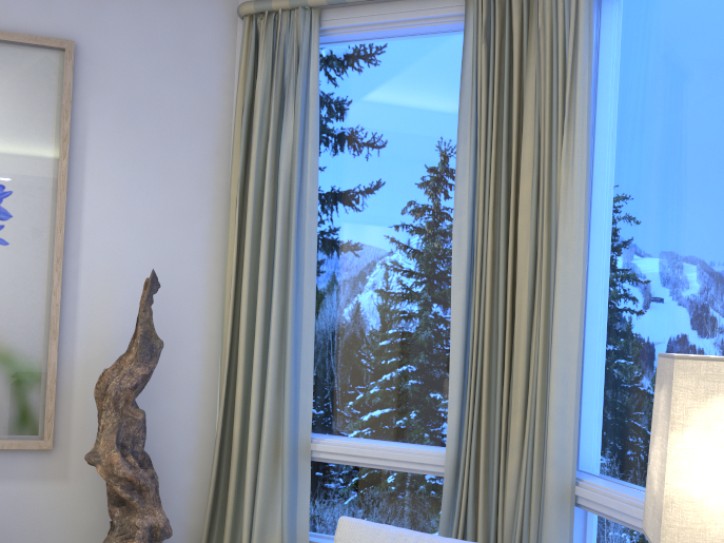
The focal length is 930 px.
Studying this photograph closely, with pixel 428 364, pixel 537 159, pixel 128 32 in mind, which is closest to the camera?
pixel 537 159

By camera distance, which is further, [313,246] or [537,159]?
[313,246]

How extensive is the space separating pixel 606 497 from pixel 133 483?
1615mm

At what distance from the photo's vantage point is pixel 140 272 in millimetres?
3496

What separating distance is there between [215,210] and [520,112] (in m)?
1.23

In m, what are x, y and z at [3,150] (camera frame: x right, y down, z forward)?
(-1.26, -0.42, 3.38)

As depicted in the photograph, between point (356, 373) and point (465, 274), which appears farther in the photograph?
point (356, 373)

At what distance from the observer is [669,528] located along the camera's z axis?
4.64ft

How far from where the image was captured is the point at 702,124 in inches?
90.7

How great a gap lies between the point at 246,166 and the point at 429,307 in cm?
88

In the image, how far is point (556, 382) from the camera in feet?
8.71

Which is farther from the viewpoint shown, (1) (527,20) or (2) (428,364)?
(2) (428,364)

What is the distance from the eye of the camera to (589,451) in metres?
2.71

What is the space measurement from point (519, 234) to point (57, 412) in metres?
1.77

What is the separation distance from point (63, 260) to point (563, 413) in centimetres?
188

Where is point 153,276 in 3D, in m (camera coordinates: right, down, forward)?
(-0.73, 0.02, 3.30)

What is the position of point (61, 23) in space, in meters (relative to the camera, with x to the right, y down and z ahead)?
(-1.07, -0.89, 3.47)

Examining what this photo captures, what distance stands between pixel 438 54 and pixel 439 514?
1.59m

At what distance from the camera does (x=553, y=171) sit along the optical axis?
9.19 feet

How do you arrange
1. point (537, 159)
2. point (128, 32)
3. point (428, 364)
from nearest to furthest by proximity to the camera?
point (537, 159) < point (428, 364) < point (128, 32)

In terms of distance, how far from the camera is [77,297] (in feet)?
11.3

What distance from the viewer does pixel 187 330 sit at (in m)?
3.53

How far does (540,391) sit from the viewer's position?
2784 millimetres
